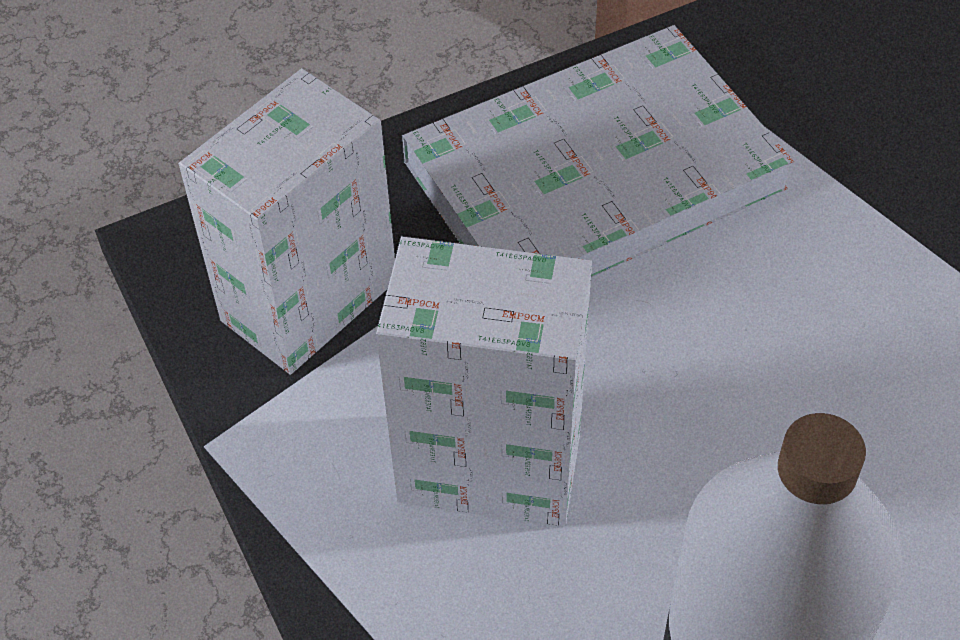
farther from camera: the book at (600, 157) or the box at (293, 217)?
book
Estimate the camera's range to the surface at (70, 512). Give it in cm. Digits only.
197.4
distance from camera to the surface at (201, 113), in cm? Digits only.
238.0
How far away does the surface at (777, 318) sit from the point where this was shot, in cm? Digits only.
97.5
